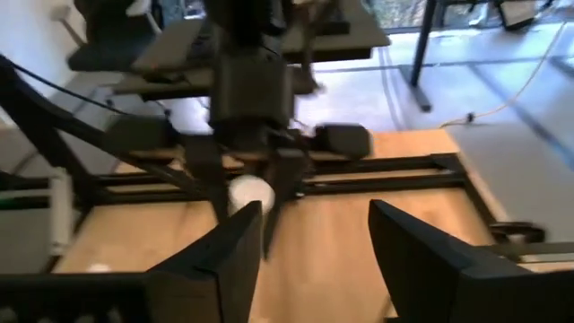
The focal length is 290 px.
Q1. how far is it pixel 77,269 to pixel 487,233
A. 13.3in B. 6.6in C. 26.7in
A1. C. 26.7in

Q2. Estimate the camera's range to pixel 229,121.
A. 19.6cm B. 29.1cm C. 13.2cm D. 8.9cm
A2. A. 19.6cm

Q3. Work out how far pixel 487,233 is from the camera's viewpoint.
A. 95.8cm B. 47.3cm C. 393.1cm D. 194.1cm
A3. B. 47.3cm

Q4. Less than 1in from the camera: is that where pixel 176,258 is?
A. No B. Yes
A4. A. No

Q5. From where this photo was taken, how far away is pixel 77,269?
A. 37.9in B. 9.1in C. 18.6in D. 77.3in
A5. C. 18.6in

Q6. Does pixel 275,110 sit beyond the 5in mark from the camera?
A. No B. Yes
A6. B. Yes

